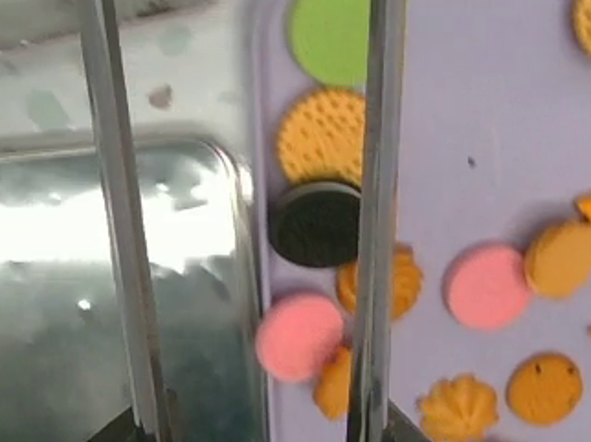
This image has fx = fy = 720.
1. Does the round chip cookie at pixel (546,386) have a width below 2 centimetres? Answer yes or no.
no
2. Looking at this image, is the pink round at pixel (489,294) narrow enough for a gripper whose fingers open to 6.9 centimetres? Answer yes or no.
yes
3. How must the lilac tray at pixel (518,125) translate in the camera frame (left/right, up/down, forward/back) to arrive where the round chip cookie at pixel (546,386) is?
3.1 centimetres right / 12.5 centimetres down / 5.5 centimetres forward
4. is the round chip cookie at pixel (546,386) down or up from the pink round at pixel (489,294) in the photo? one word answer
down
5. In this wrist photo, which way must the pink round at pixel (489,294) be shifted sideways to sit at the horizontal centre?
left
